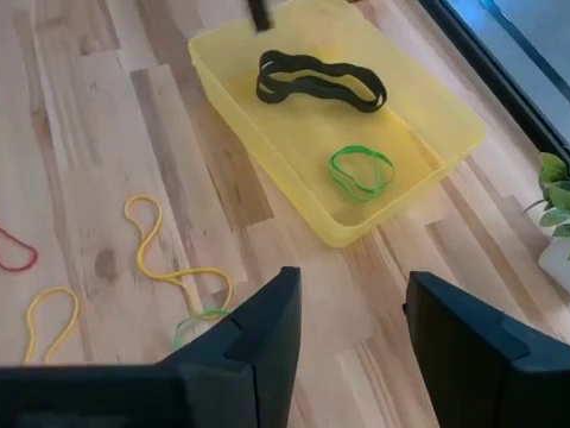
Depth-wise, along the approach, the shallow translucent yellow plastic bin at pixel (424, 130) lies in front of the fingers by 13.3in.
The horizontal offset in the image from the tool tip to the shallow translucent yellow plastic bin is 4.0in to the right.
